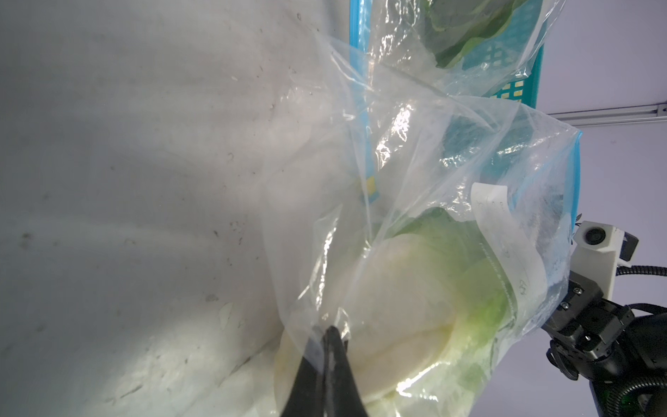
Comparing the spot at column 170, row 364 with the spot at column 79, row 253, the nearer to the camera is the spot at column 79, row 253.
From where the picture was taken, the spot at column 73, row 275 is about 66 millimeters away.
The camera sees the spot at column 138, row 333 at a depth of 81 millimeters.
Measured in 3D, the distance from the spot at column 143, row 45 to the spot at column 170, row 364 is 105 millimeters.
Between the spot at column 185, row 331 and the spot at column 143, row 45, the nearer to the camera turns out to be the spot at column 143, row 45.
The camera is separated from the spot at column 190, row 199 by 88 millimeters.
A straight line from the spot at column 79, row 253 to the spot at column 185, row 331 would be 45 millimeters long.
